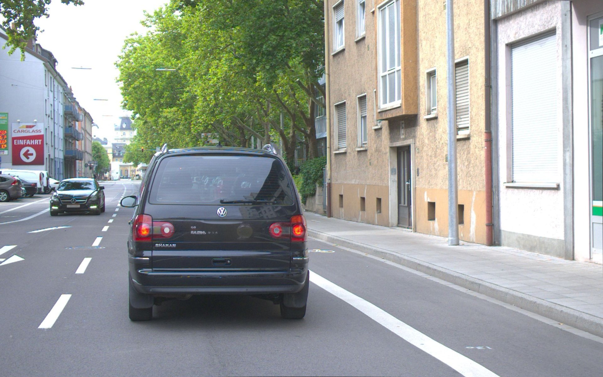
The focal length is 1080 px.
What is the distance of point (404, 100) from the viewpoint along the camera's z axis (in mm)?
24270

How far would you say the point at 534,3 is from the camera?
667 inches

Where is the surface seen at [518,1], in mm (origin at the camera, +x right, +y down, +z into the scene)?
(3601, -3000, 17703)

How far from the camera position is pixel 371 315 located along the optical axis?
1119 centimetres

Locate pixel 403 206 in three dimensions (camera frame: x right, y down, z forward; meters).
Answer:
(2.48, 0.51, 25.81)

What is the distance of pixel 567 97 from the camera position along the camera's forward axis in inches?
632

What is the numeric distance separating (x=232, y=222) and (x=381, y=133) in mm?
18728

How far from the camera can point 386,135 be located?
1078 inches

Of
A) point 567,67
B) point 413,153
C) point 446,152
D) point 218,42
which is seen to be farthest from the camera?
point 218,42

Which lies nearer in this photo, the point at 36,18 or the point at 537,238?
the point at 537,238

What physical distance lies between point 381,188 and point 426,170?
4.45m

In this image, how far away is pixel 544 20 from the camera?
16774mm

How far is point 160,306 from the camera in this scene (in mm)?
9829

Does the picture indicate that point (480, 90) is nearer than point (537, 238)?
No

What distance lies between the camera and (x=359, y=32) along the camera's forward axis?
1194 inches

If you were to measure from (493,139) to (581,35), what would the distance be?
3.88m

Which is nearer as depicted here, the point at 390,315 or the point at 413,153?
the point at 390,315

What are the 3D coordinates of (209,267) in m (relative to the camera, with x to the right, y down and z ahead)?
(-0.80, 0.73, 9.55)

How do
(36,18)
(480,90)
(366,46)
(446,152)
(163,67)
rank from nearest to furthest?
(480,90) < (446,152) < (366,46) < (36,18) < (163,67)

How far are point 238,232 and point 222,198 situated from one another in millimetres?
337

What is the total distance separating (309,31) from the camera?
37158 millimetres

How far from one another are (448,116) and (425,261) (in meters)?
6.03

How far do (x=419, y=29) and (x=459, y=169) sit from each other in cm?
373
